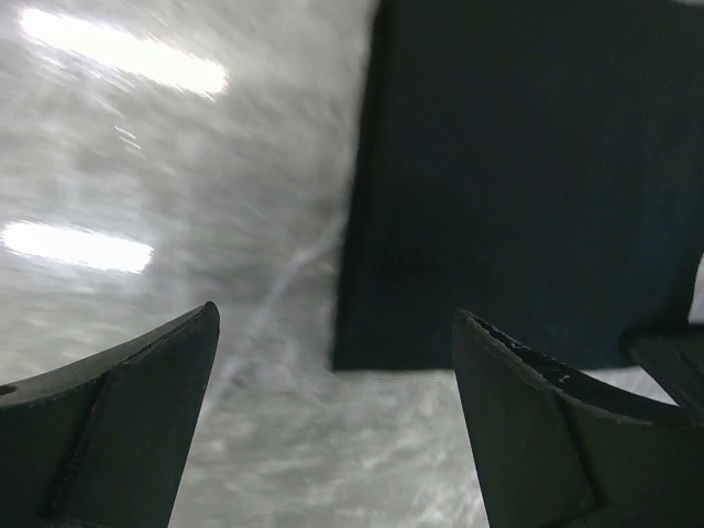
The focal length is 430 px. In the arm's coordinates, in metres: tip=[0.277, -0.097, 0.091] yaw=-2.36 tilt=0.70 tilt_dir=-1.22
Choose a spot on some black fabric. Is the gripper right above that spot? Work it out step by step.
Black fabric: pixel (529, 186)
Going straight down, the gripper lands at: (288, 264)
Offset right in the image ~ 0.140 m
Offset up in the image ~ 0.039 m
Image right, in the arm's axes = (cos(yaw), sin(yaw)) = (cos(-2.36), sin(-2.36)) = (-0.710, -0.704)
Image up, in the arm's axes = (-sin(yaw), cos(yaw)) = (0.704, -0.710)
Move = offset right * image right + offset up * image up = 0.140 * (-0.710, -0.704) + 0.039 * (0.704, -0.710) = (-0.072, -0.126) m
Goal = tip + move = (0.277, -0.097) + (-0.072, -0.126) = (0.205, -0.223) m
Distance to move = sqrt((-0.072)**2 + (-0.126)**2) = 0.145 m
Lined up (within 0.02 m)? 0.145 >= 0.02, so no
